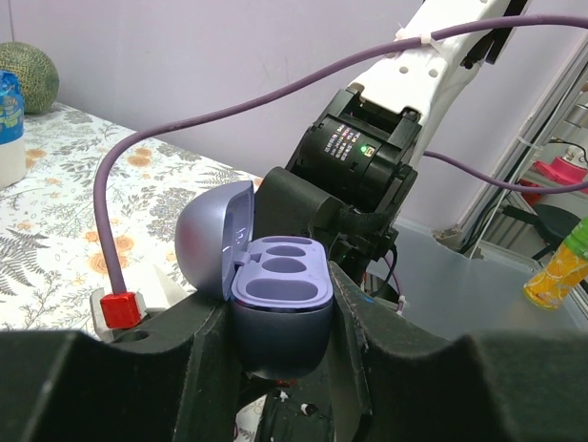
I wonder if the spot at pixel (x=345, y=136) is further away from the camera than the spot at pixel (x=476, y=183). (yes/no) Answer: No
I'd like the distance from the camera to the spot at pixel (x=468, y=143). Answer in a sentence. Answer: The spot at pixel (x=468, y=143) is at a depth of 721 millimeters.
In this picture, how far from the camera is the spot at pixel (x=219, y=211)? Answer in a sentence. Answer: The camera sees the spot at pixel (x=219, y=211) at a depth of 91 millimeters.
